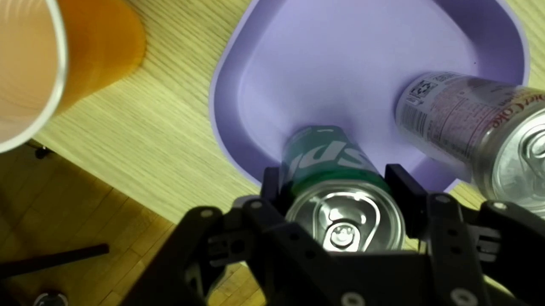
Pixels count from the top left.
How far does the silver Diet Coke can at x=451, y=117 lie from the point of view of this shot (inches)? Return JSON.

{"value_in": 6.4}

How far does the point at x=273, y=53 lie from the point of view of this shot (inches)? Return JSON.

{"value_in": 8.6}

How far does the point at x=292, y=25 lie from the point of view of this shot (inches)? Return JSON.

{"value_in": 8.4}

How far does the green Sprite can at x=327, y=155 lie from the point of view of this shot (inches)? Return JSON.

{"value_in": 6.3}

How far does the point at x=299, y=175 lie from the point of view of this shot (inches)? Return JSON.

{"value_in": 5.9}

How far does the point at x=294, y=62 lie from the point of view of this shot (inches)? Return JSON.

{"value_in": 8.7}

